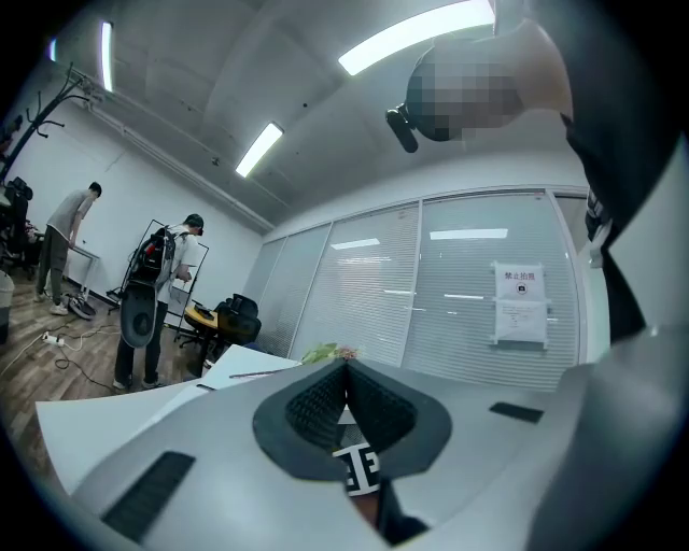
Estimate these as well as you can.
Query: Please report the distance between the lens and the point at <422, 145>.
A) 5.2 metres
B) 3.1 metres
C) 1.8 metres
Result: C)
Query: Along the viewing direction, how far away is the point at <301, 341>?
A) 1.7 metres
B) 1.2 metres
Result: A)
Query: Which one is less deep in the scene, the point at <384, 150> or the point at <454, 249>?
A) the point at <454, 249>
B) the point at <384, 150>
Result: A)
